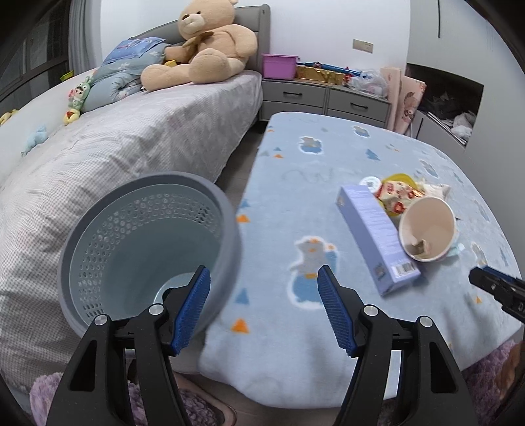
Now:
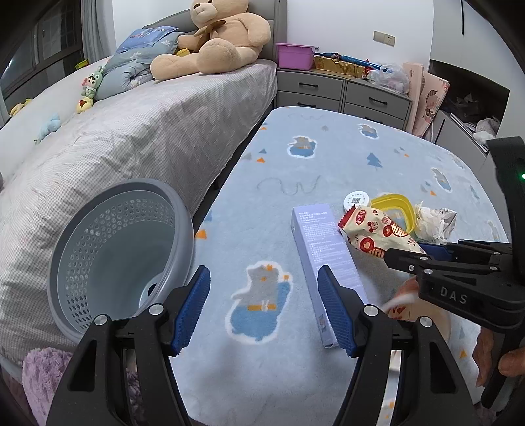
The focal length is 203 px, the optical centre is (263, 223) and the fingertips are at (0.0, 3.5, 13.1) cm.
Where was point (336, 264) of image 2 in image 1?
[382, 225]
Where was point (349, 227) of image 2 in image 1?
[384, 197]
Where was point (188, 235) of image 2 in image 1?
[234, 219]
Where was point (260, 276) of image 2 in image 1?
[308, 249]
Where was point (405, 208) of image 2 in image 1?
[412, 184]
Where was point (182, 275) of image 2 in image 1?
[237, 255]
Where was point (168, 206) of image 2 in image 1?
[201, 196]
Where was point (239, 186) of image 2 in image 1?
[267, 177]
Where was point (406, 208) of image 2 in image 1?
[412, 184]
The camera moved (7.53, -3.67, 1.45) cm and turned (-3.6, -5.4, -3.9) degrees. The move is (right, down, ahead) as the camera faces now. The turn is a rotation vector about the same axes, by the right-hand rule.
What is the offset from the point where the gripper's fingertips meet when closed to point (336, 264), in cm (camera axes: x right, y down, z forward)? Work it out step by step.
Same point in image 1: (382, 225)
Lens distortion: too large to triangulate
Estimated depth ~ 18.0 cm
Right of the camera ~ 6.9 cm
Down from the camera ~ 3.8 cm
From the fingertips = (right, down, depth) - fingertips = (6.9, 3.8, 18.0) - (0.0, 3.5, 13.1) = (6.9, 0.3, 4.9) cm
Between the fingers? no
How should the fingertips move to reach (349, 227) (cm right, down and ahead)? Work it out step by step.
Same point in image 1: (384, 197)
Lens distortion: too large to triangulate
Estimated depth ~ 19.1 cm
Right of the camera ~ 8.7 cm
Down from the camera ~ 0.4 cm
From the fingertips = (right, down, depth) - fingertips = (8.7, 0.4, 19.1) - (0.0, 3.5, 13.1) = (8.7, -3.1, 6.0) cm
Between the fingers? no
